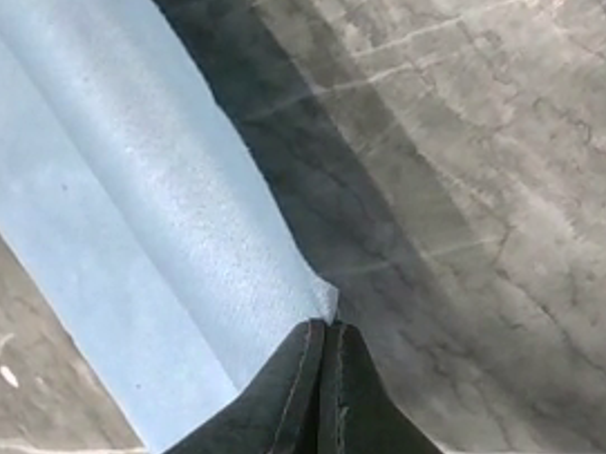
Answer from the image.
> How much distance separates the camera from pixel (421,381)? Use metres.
The camera is 0.170 m from pixel (421,381).
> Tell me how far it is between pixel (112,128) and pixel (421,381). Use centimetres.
Just about 7.5 cm.
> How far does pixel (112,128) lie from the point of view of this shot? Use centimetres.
Roughly 16.2 cm from the viewpoint.
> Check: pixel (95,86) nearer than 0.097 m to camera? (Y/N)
N.
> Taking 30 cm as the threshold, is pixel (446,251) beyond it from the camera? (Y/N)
N.
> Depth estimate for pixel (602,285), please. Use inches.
Close to 5.5 in.
